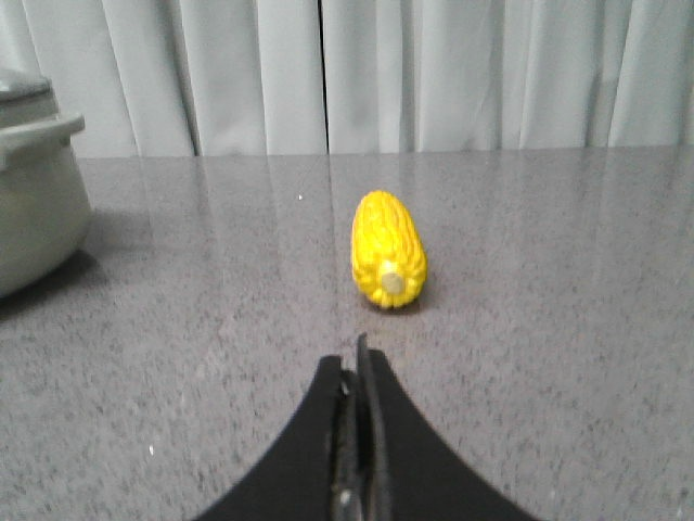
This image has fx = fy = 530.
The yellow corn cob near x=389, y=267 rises 5 cm from the table.
